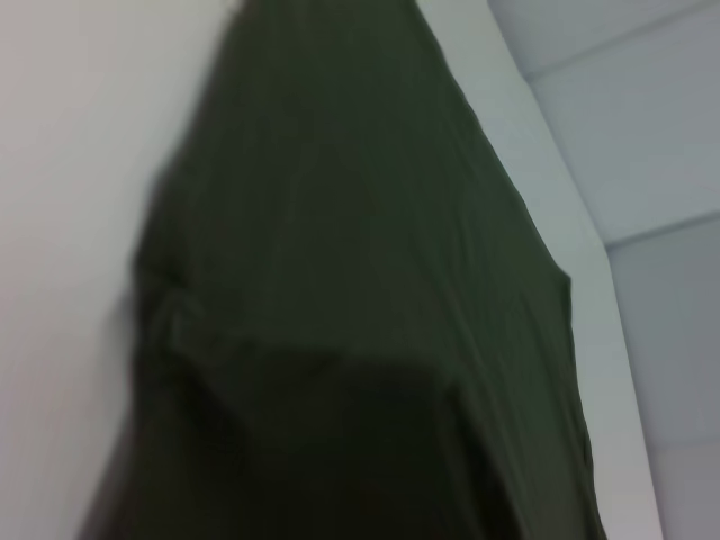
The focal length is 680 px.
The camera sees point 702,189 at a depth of 107.2 centimeters.
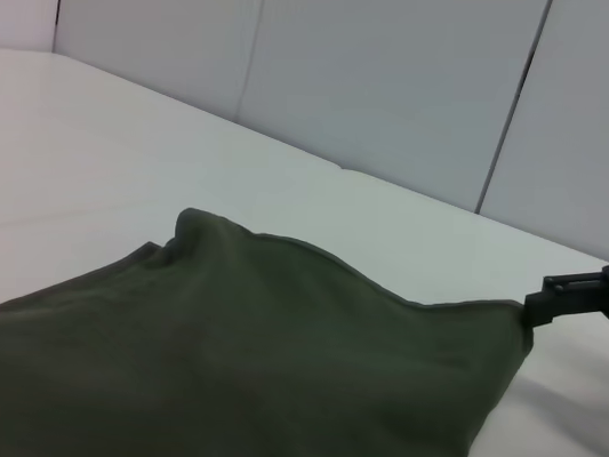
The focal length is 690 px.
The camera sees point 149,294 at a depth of 44.0 centimeters.
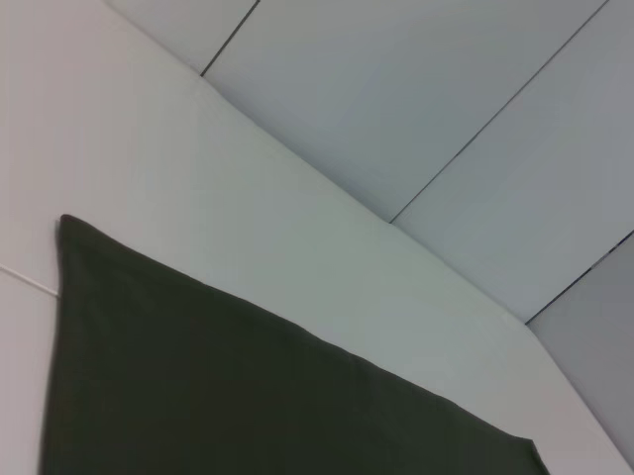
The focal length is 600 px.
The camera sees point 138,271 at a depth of 36.9 centimeters.
